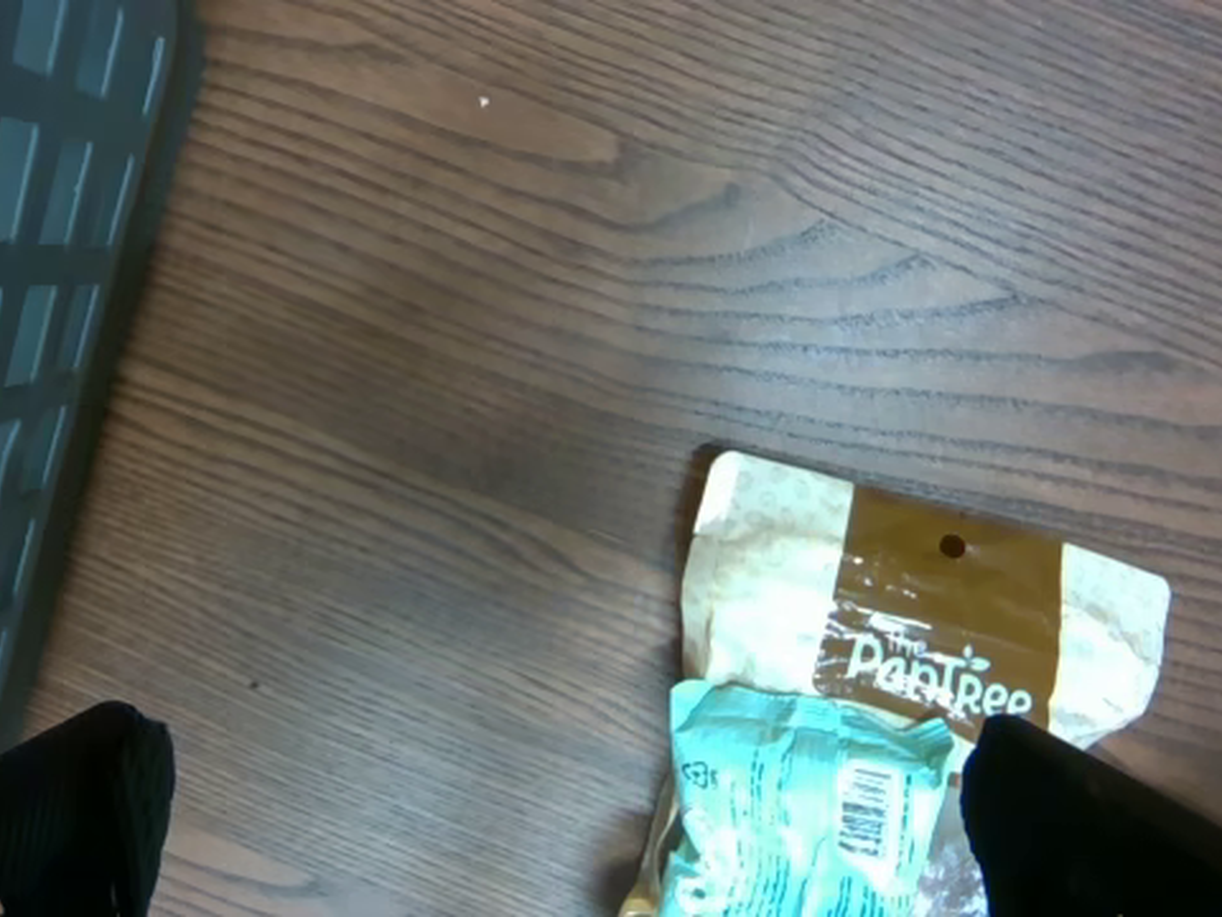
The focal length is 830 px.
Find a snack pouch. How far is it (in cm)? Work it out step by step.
Location: (810, 785)
Opposite edges: (678, 798), (937, 811)
Size in the image = √((937 - 678)² + (811 - 798)²) = 259 px
Real size ≈ 7.4 cm
Depth = focal length × real size / size in the image = 830 × 7.4 / 259 = 23.7 cm
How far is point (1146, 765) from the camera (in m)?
0.279
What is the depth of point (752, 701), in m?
0.251
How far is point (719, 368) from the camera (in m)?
0.265
